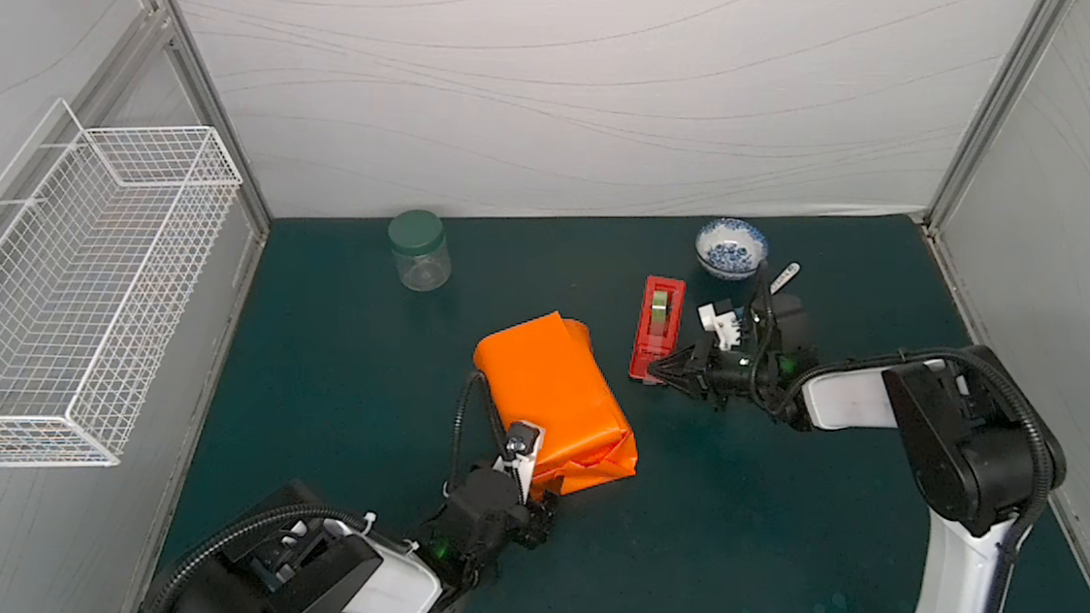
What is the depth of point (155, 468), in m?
0.952
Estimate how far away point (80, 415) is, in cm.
55.6
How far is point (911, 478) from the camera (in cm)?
58.6
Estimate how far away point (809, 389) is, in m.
0.760
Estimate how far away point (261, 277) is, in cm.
117.8
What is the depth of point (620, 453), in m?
0.916
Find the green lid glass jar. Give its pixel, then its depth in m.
(418, 238), 1.077 m
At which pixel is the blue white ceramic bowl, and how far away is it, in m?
(727, 249), 1.183 m
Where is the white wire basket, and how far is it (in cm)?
(57, 326), 70.4 cm
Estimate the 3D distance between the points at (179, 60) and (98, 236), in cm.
34.6
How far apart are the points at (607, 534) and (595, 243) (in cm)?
45.3
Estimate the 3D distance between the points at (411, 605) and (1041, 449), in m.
0.518
